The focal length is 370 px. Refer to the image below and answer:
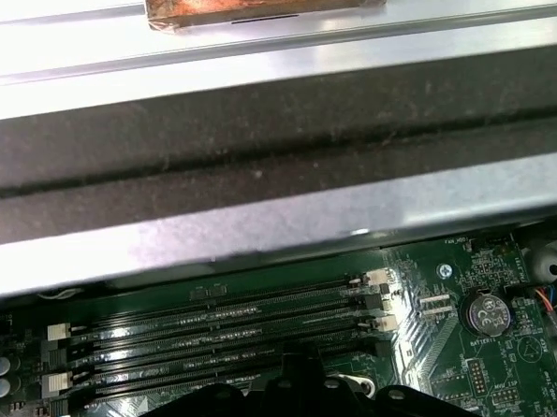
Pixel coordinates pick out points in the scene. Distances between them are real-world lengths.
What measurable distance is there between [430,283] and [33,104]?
0.822ft

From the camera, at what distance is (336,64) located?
0.787 ft

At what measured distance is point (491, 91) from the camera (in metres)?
0.041

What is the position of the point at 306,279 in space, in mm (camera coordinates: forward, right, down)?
(183, 14, 35)

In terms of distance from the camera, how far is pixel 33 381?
16.8cm

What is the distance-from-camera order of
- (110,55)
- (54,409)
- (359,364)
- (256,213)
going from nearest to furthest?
(256,213), (54,409), (359,364), (110,55)

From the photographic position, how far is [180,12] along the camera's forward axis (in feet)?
0.759

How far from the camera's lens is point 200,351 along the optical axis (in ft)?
0.566

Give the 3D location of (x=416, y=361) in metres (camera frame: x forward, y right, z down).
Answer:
(0.178, 0.066, 0.074)

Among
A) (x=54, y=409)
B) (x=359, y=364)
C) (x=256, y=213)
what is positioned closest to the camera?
(x=256, y=213)

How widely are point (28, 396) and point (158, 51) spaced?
0.202m

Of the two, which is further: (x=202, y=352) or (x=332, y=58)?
(x=332, y=58)

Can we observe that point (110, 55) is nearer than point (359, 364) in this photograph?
No

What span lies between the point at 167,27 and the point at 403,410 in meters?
0.242

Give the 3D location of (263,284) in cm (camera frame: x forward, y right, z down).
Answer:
(18.2, -0.7, 3.7)

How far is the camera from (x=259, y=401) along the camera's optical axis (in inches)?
3.69

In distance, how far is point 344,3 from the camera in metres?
0.244

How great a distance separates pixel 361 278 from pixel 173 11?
19.7cm

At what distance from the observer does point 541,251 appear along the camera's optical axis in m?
0.207

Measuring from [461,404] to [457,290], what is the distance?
2.09 inches

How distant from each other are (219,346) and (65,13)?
23.2 centimetres

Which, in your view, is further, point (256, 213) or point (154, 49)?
point (154, 49)

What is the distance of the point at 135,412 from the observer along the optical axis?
166mm
